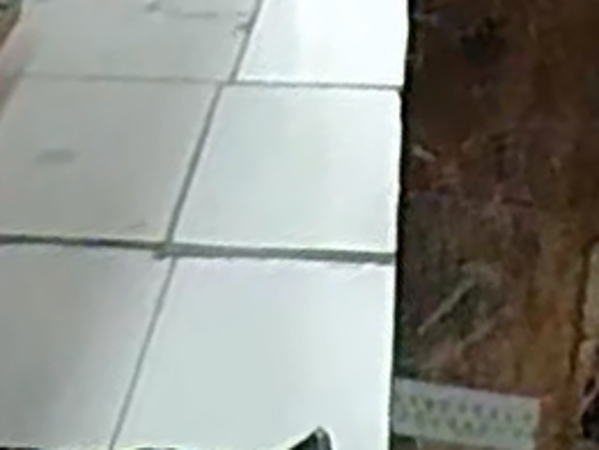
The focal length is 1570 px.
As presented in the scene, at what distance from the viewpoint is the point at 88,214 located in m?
1.282

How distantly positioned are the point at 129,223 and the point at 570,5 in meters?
0.886

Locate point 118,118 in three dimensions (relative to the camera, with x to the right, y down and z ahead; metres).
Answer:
(-0.166, -0.098, 1.433)

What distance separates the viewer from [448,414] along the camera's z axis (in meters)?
0.483

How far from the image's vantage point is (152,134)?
4.624ft

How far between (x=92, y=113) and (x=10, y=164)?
0.377 feet

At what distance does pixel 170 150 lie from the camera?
138.6 centimetres

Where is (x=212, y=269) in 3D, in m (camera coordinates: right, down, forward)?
(-0.068, 0.035, 1.219)

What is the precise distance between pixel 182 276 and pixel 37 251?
120 mm

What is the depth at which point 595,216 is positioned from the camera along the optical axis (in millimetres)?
439

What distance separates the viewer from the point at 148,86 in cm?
149.0

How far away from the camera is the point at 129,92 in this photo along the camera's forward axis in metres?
1.479

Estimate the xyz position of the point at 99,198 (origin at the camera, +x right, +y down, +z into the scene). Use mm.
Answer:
(-167, -22, 1305)

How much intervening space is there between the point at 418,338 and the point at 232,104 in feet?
3.285

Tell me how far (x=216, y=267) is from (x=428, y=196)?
775 millimetres

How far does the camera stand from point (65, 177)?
52.41 inches

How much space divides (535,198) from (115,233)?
850 mm

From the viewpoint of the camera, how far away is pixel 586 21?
41.7 centimetres
